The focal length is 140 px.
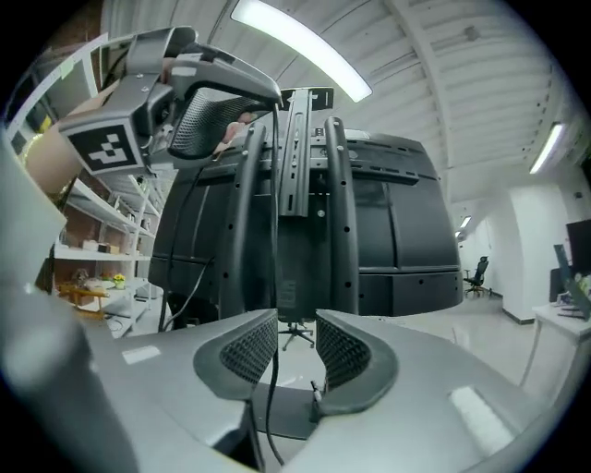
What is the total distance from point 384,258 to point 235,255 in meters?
0.339

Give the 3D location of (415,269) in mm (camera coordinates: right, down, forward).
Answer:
(300, 75, 287)

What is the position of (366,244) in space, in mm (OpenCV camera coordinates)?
(174, 12, 329)

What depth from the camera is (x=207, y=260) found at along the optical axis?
0.355m

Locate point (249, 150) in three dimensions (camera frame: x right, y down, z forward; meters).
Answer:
(-0.111, -0.213, 0.290)

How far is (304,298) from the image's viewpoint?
0.282 meters

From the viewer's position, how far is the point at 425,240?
30.9 centimetres

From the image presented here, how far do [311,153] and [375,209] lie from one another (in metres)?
0.226

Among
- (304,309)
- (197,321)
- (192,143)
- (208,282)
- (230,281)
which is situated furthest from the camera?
(197,321)

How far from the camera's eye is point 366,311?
0.277 metres

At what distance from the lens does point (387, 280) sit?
0.931 ft

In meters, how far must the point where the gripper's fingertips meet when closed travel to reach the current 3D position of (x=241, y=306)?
0.166

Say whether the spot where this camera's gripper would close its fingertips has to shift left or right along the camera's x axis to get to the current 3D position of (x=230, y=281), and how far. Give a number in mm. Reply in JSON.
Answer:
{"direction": "left", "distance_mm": 108}

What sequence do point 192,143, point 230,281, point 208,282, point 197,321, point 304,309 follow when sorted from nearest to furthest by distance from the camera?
point 192,143 < point 230,281 < point 304,309 < point 208,282 < point 197,321

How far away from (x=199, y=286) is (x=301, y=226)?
12.97 inches

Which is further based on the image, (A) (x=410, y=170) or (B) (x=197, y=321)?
(B) (x=197, y=321)

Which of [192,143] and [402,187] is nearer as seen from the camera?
[192,143]

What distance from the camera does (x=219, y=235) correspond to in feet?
1.234

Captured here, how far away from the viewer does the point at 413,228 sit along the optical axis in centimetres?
32.4

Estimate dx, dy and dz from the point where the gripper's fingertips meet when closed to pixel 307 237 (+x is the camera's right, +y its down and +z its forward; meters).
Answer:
(0.031, -0.057, 0.208)

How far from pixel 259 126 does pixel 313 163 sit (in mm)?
188

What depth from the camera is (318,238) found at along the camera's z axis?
0.311 metres

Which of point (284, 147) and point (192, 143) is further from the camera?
point (284, 147)

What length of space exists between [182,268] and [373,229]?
0.557m

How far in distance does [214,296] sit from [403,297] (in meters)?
0.467

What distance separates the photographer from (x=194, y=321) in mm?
705

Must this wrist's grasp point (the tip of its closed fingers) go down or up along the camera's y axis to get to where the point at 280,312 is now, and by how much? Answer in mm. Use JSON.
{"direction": "down", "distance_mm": 103}
